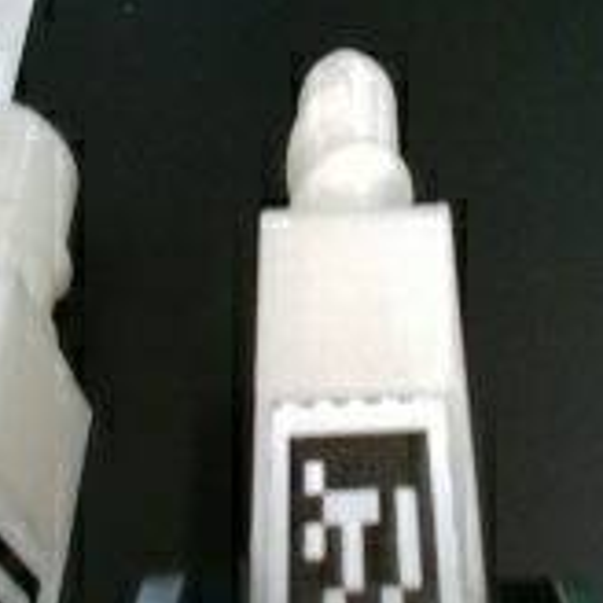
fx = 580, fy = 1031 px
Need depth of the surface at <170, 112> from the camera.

~0.143 metres.

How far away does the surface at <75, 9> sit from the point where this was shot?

~0.157 metres.

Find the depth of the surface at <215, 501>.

~0.112 metres.

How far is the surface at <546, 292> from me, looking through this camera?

~0.119 metres.

